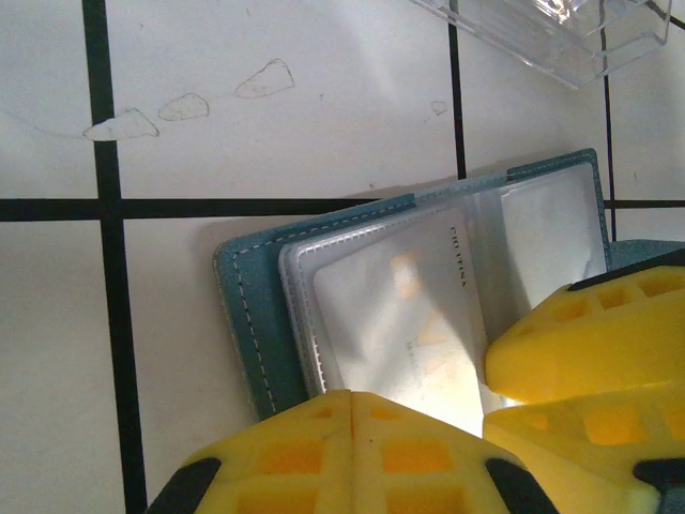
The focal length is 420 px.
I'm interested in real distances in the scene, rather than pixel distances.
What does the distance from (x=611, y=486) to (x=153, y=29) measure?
0.122 m

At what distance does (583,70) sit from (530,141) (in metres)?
0.054

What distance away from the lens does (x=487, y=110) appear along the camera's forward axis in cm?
14.1

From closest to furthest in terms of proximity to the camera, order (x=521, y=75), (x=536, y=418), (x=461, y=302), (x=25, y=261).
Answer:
(x=25, y=261), (x=536, y=418), (x=461, y=302), (x=521, y=75)

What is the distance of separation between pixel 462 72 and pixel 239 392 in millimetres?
116

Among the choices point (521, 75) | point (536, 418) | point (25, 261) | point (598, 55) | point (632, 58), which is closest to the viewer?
point (25, 261)

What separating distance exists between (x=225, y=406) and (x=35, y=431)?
3.4 cm

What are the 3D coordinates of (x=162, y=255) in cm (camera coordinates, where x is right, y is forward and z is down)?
(-3.6, 8.5, -0.1)

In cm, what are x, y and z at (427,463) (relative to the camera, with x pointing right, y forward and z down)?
(1.5, 7.0, 3.4)

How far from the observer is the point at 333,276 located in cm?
9.6

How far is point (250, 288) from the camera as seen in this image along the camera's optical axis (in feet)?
0.295

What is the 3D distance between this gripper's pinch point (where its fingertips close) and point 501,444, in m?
0.037

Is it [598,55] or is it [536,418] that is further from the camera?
[598,55]

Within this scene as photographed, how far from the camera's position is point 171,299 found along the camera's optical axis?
86mm

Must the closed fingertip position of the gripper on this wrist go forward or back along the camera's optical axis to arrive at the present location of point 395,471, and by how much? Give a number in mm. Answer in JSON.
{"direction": "back", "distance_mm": 31}

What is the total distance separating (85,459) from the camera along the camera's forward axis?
0.254ft

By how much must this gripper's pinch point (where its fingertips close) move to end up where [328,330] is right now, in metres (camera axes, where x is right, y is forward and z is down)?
(-0.004, 0.001, -0.018)

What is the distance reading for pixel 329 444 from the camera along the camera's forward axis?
0.227ft

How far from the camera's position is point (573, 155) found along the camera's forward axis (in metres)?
0.160

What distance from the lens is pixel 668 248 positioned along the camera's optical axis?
16.6 cm

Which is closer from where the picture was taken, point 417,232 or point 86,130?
point 86,130

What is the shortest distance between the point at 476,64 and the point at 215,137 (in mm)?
94

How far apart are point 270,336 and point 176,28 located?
6.8cm

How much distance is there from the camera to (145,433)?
83mm

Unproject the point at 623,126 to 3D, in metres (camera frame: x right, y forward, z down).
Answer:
(0.132, 0.195, -0.062)

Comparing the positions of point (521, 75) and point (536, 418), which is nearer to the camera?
point (536, 418)

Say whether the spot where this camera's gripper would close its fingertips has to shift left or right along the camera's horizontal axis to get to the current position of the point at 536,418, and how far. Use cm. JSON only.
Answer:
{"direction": "right", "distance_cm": 4.3}
